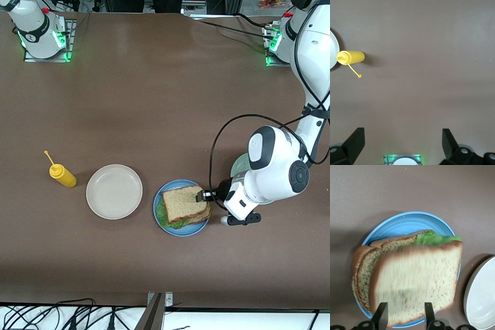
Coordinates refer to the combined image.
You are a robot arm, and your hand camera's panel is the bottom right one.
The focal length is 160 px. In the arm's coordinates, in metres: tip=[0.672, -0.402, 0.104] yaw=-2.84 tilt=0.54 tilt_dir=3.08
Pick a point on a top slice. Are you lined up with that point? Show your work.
Top slice: pixel (414, 280)
Spot straight below the gripper: (391, 293)
Offset right in the image ≈ 0.034 m
Offset up in the image ≈ 0.008 m
Image right, in the arm's axes = (cos(yaw), sin(yaw)) = (cos(-2.84), sin(-2.84)) = (-0.955, -0.297)
Image up, in the arm's axes = (-sin(yaw), cos(yaw)) = (0.297, -0.955)
Move = offset right * image right + offset up * image up = 0.034 * (-0.955, -0.297) + 0.008 * (0.297, -0.955) = (-0.030, -0.018) m
Goal = tip + move = (0.672, -0.402) + (-0.030, -0.018) = (0.642, -0.420) m
Length of the move = sqrt((-0.030)^2 + (-0.018)^2) = 0.035 m
Lined up (within 0.02 m)? 0.035 >= 0.02, so no
